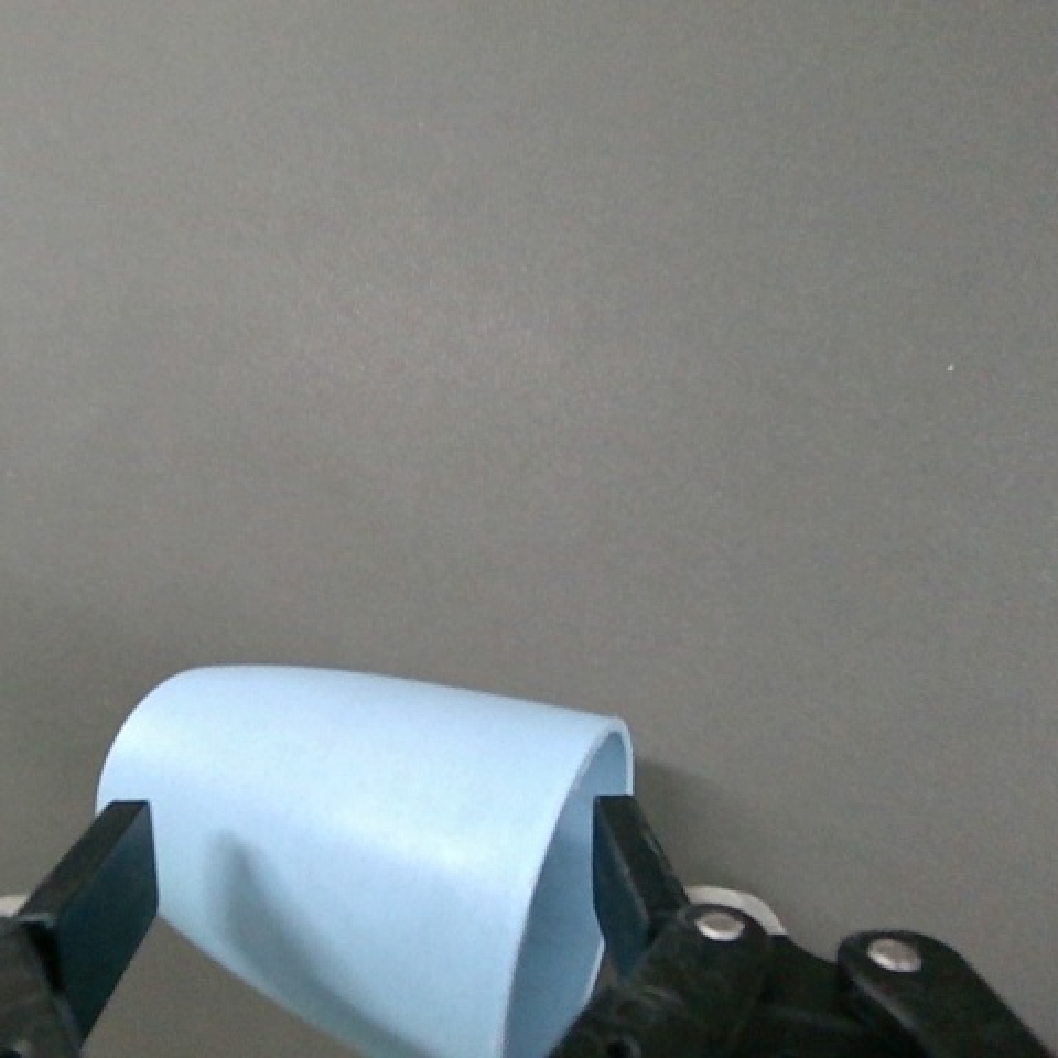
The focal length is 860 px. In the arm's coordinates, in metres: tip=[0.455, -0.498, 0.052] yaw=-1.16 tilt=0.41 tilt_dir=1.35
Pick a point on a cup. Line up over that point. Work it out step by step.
Cup: pixel (371, 838)
Going straight down, the gripper lands at: (376, 861)
Gap right in the picture ≈ 0.008 m
Gap up in the picture ≈ 0.009 m
Picture right, in the arm's axes = (cos(yaw), sin(yaw)) = (cos(-1.16), sin(-1.16)) = (0.399, -0.917)
Picture up, in the arm's axes = (-sin(yaw), cos(yaw)) = (0.917, 0.399)
Move = gap right × picture right + gap up × picture up = 0.008 × (0.399, -0.917) + 0.009 × (0.917, 0.399) = (0.011, -0.004) m
Target = tip + move = (0.455, -0.498) + (0.011, -0.004) = (0.466, -0.502) m
Distance to move = √(0.011² + (-0.004)²) = 0.012 m
Already lined up (within 0.02 m)? 0.012 < 0.02, so yes
